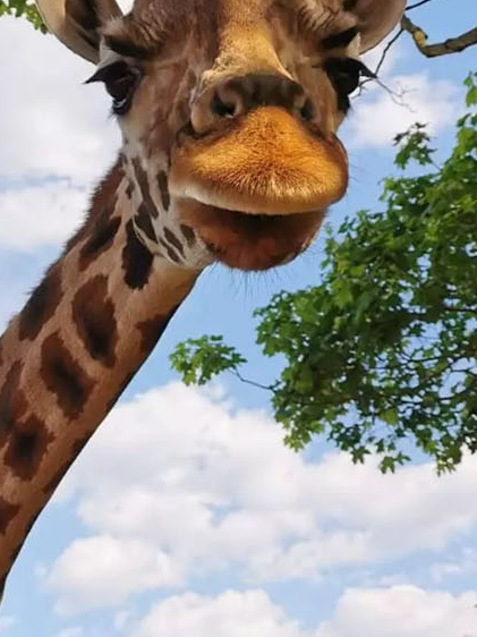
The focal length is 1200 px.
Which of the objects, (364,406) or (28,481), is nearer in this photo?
(28,481)

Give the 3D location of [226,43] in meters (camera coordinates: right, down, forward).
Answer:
(-0.04, -0.77, 3.33)

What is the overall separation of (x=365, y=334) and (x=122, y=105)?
348 inches

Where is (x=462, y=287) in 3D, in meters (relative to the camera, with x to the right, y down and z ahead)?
(2.27, -0.32, 12.38)

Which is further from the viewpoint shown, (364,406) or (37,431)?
(364,406)

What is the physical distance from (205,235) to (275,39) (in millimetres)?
751

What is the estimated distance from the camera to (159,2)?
12.4 feet

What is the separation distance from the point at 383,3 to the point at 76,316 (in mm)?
1621

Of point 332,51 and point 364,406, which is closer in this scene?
point 332,51

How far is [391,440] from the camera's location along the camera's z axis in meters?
12.9

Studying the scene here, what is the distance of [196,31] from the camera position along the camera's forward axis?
354 centimetres

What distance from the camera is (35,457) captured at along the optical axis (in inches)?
149

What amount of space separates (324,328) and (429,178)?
7.46 ft

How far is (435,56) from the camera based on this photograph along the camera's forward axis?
28.6ft

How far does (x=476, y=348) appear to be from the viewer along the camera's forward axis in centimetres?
1272

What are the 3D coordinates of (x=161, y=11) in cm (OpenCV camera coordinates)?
(-24, -96, 374)

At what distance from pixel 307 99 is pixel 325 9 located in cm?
67

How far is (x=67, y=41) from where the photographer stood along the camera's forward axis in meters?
4.19

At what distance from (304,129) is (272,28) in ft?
1.84

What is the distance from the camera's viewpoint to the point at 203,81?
3.19m

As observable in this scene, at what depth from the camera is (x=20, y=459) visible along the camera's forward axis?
381 centimetres
